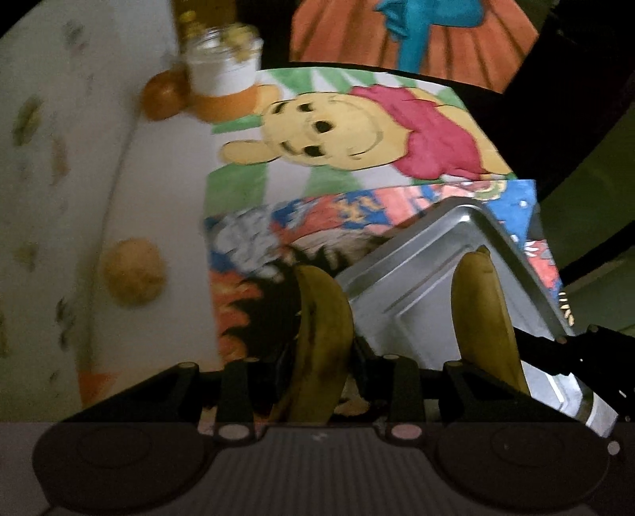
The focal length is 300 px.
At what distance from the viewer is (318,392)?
13.4 cm

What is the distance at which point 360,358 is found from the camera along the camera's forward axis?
0.120 m

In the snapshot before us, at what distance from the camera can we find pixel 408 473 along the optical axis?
4.5cm

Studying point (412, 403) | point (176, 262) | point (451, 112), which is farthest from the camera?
point (451, 112)

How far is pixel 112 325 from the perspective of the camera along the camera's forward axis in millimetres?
206

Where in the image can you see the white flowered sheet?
(60, 199)

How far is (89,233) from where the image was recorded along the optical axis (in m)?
0.211

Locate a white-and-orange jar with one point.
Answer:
(224, 76)

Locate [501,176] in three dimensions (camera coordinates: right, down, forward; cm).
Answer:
(23.3, -12.7, 31.1)

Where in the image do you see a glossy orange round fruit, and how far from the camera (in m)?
(163,95), 0.268 m

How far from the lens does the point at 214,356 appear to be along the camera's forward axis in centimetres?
21.1

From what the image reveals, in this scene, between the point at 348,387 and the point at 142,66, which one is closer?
the point at 348,387

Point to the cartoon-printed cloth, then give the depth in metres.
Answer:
[246,310], 0.229 metres

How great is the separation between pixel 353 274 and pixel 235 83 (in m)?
0.239

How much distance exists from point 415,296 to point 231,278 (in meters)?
0.156

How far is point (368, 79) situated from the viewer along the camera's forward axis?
14.24 inches

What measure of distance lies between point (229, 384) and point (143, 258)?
163 millimetres

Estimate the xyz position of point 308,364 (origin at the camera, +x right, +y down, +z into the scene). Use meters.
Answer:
(-0.005, 0.043, 0.136)

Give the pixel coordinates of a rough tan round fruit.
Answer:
[133,272]

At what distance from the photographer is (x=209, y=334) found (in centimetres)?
21.8

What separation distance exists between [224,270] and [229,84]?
0.661ft

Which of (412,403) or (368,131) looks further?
(368,131)
